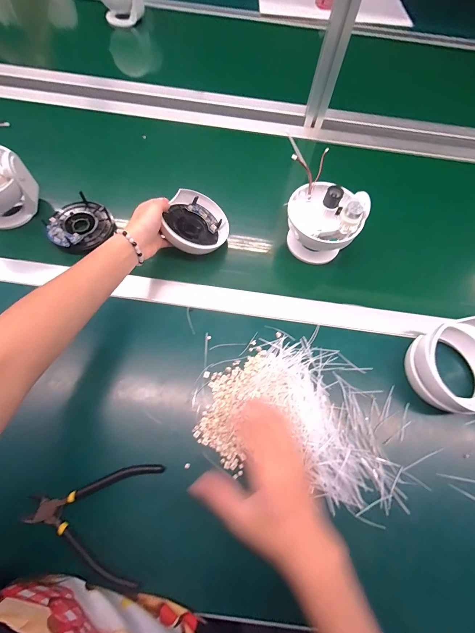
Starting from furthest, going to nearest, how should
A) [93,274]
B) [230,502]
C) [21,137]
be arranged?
[21,137] → [93,274] → [230,502]

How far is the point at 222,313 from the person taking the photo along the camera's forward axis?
0.430 meters

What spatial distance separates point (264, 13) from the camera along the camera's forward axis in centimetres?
90.7

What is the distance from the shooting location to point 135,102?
61.6cm

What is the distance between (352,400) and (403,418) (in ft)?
0.231

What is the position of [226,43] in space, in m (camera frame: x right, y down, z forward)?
(-0.043, -1.054, 1.082)

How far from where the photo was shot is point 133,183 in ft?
2.181

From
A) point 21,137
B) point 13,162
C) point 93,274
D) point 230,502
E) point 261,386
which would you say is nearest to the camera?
point 230,502

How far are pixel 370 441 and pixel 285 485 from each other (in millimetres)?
183

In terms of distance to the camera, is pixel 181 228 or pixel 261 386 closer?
pixel 261 386

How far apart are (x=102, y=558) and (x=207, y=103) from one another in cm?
85.1

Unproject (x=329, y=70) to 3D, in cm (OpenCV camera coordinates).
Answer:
(17.9, -48.1, 54.9)

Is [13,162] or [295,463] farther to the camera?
[13,162]

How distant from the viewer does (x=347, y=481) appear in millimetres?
344

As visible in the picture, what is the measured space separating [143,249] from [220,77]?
1.231 m

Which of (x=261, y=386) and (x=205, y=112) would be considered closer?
(x=261, y=386)

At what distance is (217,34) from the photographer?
1.060 meters

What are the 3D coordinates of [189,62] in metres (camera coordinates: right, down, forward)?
(-0.199, -1.044, 1.151)

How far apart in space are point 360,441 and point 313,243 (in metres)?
0.291

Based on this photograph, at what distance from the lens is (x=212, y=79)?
1.198 metres

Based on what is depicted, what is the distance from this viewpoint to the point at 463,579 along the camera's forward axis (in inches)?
12.86

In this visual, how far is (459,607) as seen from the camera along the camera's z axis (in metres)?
0.316
